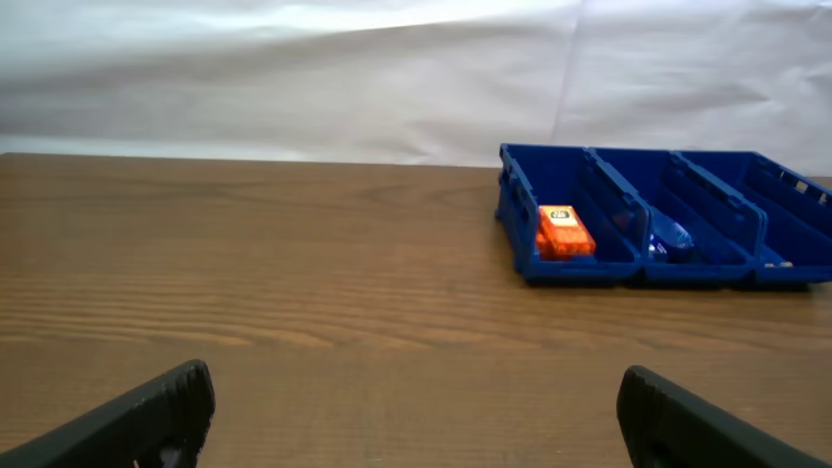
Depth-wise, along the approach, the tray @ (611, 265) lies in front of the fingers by 25.0 cm.
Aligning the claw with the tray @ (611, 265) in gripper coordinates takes 15.9 cm right and 11.0 cm down.
